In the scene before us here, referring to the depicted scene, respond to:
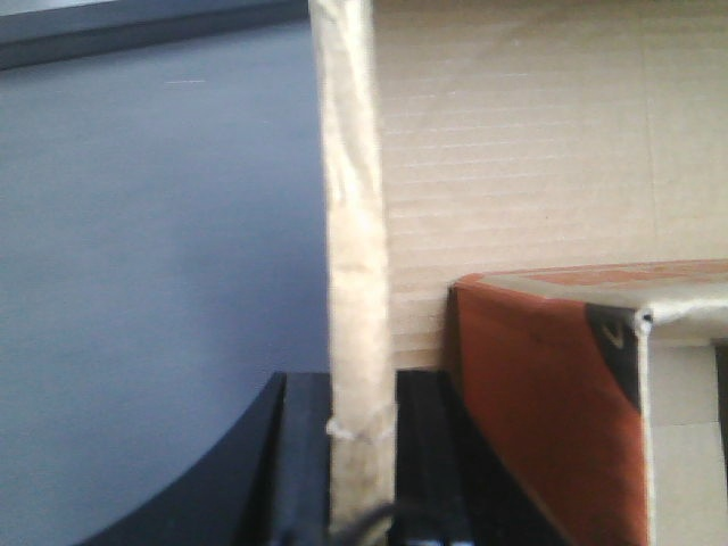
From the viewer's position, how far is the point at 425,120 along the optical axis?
25.6 centimetres

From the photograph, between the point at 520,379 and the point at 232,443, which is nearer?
the point at 232,443

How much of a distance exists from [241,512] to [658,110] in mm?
280

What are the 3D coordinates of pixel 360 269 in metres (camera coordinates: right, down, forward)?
(0.001, 0.003, 0.087)

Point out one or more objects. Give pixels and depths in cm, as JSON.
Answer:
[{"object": "orange-brown carton", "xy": [545, 398], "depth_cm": 13.2}]

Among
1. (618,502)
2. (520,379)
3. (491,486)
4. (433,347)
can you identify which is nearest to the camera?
(491,486)

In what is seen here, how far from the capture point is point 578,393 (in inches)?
4.60

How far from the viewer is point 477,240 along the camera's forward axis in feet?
0.850

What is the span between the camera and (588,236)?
265 millimetres

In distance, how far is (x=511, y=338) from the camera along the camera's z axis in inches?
6.01

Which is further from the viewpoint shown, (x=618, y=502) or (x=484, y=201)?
(x=484, y=201)

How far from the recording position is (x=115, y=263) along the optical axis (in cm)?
57.3

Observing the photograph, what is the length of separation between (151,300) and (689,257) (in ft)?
1.497

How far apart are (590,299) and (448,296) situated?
13.8cm

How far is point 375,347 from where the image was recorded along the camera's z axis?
0.283 feet

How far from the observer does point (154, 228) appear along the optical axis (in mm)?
605

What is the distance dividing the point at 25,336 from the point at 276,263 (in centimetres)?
23.8

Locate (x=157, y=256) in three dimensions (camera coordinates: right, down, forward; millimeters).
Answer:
(-199, 8, 582)
